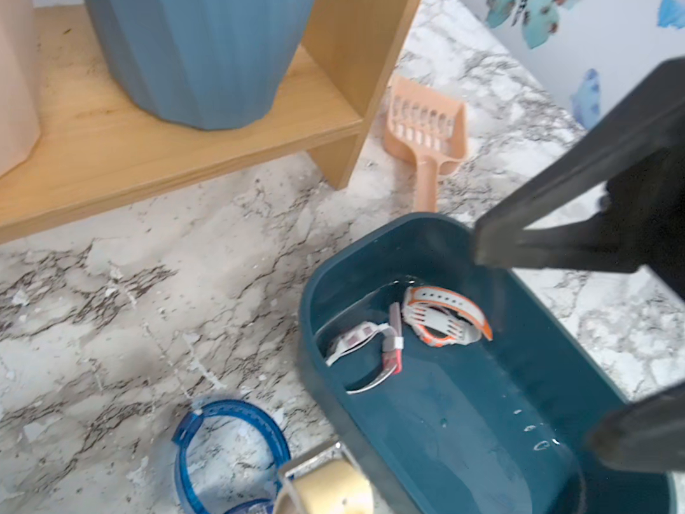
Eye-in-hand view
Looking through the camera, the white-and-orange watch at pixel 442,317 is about 31.5 centimeters away.
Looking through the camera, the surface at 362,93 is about 32.5 centimeters away.
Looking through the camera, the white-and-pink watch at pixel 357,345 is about 28.4 centimeters away.
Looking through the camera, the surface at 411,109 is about 47.9 centimeters away.
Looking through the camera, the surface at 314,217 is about 36.9 centimeters away.
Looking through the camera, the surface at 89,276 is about 28.2 centimeters away.
